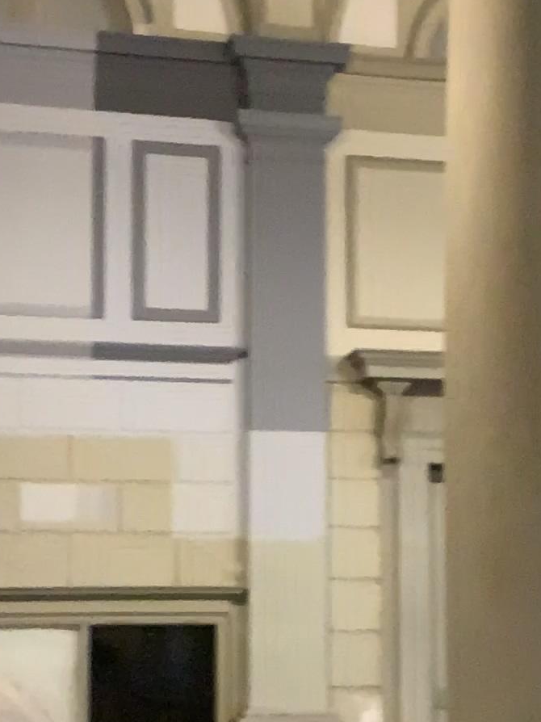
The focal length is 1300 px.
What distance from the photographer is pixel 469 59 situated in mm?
4742

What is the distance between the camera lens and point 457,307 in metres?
4.54

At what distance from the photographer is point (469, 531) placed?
14.4 ft

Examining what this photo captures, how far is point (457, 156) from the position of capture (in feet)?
15.3

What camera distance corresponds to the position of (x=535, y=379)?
4.42 m

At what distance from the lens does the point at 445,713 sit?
4.33 metres

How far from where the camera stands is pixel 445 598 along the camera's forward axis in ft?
14.4
